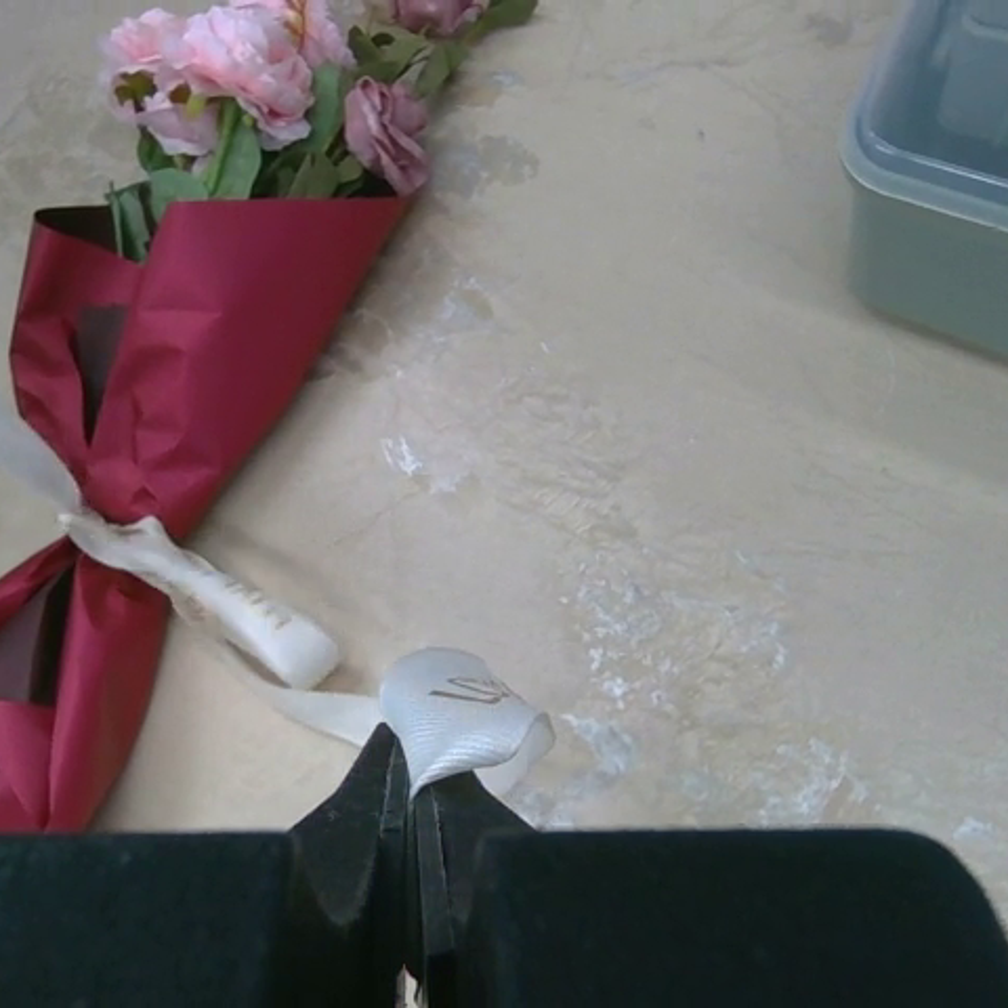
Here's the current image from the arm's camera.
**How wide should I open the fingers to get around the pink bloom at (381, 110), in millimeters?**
around 37 mm

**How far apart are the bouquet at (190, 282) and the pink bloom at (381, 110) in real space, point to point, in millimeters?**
around 128 mm

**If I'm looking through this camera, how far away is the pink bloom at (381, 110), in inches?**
around 17.0 in

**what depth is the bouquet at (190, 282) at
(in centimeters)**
around 39.4 cm

